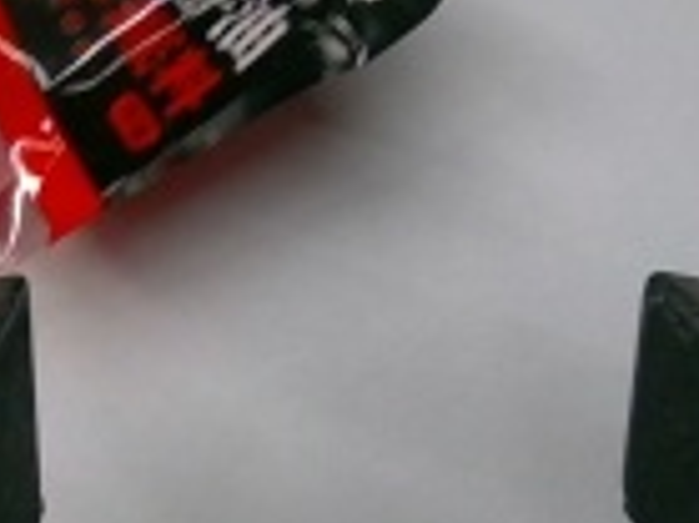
Between the spot at pixel (450, 57) and the spot at pixel (424, 324), what's closest to the camera?
the spot at pixel (424, 324)
What is the depth value of the spot at pixel (621, 12), in cm?
approximately 18.3 cm
distance from camera to the spot at pixel (616, 233), in cm?
approximately 16.0 cm
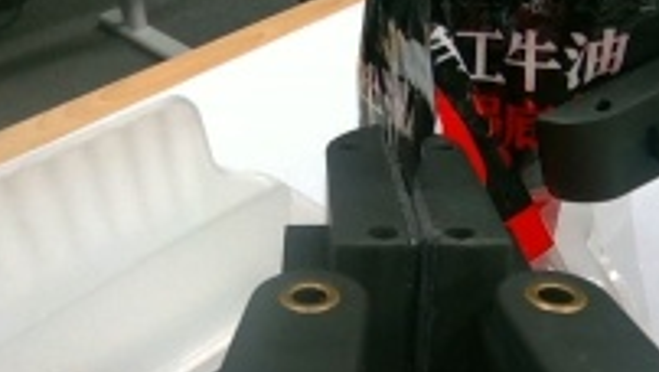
Between the spot at pixel (396, 197) and the spot at pixel (559, 53), what's closest to the camera?
the spot at pixel (396, 197)
What is the depth value of the spot at pixel (295, 141), in cm?
approximately 40.8 cm
distance from camera to the spot at pixel (618, 354), in cm?
approximately 6.6 cm
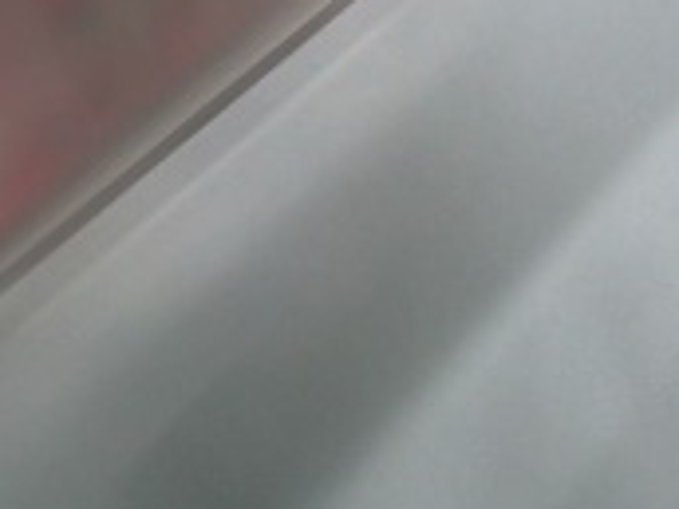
Between the spot at pixel (432, 25) and the spot at pixel (219, 282), what's closest to the camera?
the spot at pixel (219, 282)
What is the depth value of the spot at pixel (483, 234), in cm?
approximately 13.7 cm
distance from camera to the spot at pixel (163, 222), in cm?
approximately 13.8 cm
